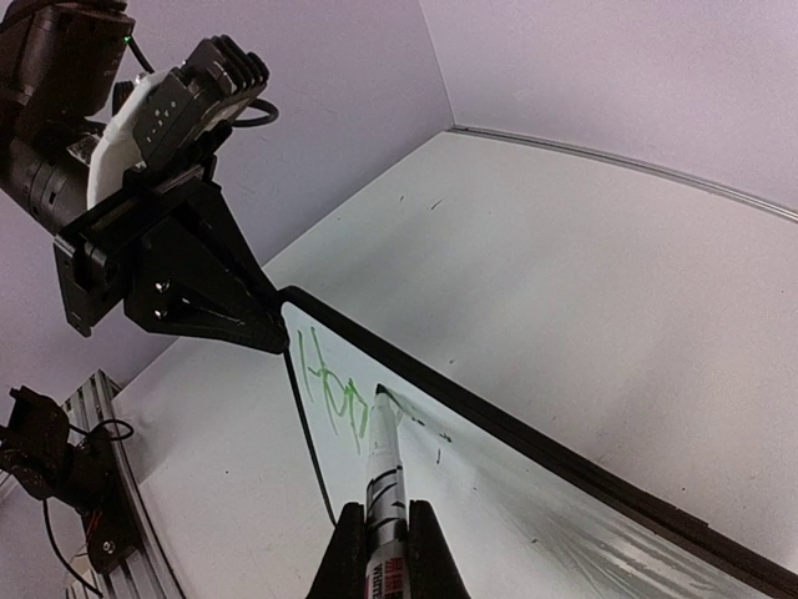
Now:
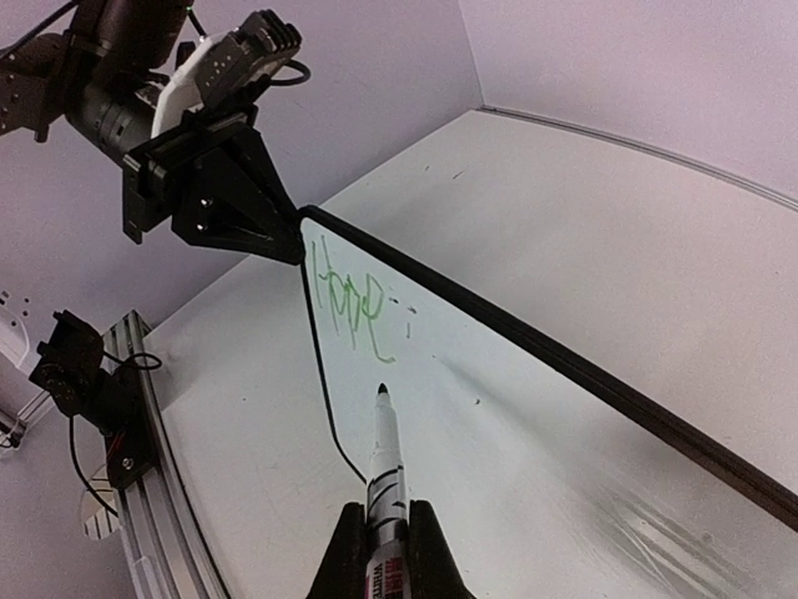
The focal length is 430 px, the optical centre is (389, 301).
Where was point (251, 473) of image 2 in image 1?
[243, 555]
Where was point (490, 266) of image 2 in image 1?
[483, 307]
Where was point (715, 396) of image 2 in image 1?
[736, 433]
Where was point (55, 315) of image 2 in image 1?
[12, 392]
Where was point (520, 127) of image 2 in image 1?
[497, 148]
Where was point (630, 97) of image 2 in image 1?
[613, 110]
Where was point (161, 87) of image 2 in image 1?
[97, 141]
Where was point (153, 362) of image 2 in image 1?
[125, 430]
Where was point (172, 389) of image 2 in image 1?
[148, 460]
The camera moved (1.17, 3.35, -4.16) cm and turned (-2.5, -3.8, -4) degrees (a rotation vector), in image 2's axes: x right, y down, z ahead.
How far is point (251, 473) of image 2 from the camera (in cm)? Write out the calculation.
In image 1: (243, 555)
Lens distortion: too large to triangulate
Depth by eye ~ 36.7 cm
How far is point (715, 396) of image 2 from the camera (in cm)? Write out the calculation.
In image 1: (736, 433)
Lens distortion: too large to triangulate
Depth by eye ~ 27.3 cm
